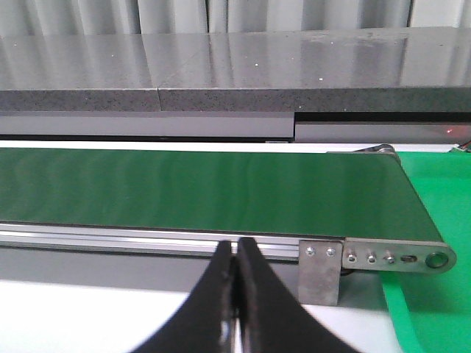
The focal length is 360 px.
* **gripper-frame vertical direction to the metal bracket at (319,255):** Down
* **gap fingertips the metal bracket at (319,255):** 0.193 meters
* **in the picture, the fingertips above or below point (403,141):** Below
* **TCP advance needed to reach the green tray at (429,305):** 0.152 meters
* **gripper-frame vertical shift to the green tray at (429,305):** Down by 0.147 meters
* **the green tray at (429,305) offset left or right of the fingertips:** Right by 0.162 meters
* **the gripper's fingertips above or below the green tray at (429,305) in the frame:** Above
